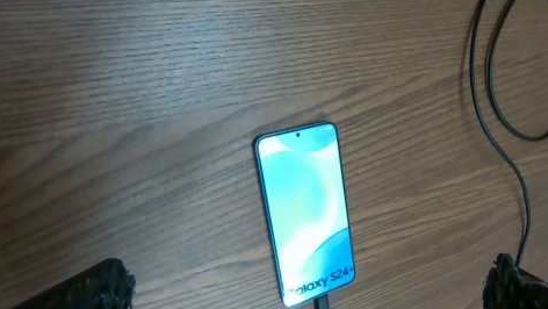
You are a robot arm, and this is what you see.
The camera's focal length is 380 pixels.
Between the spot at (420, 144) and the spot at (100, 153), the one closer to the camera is the spot at (100, 153).
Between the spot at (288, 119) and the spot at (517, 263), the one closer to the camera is the spot at (288, 119).
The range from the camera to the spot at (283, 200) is 32 cm.
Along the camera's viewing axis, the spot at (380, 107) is 35 cm out.
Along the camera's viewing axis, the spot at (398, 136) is 36 cm out.
